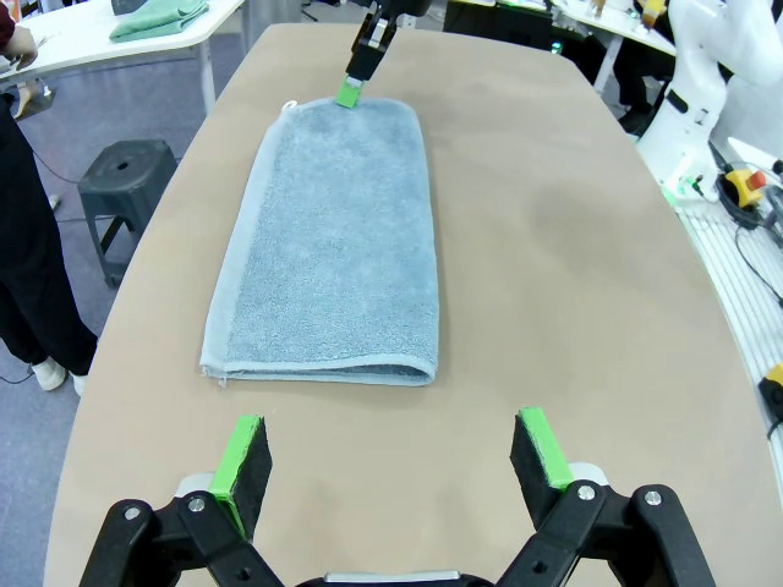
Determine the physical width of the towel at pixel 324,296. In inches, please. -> 7.1 inches
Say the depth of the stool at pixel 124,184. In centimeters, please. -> 108.0 centimeters
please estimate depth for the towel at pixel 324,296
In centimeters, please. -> 34.6 centimeters
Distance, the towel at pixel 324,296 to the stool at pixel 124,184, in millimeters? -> 1072 millimeters
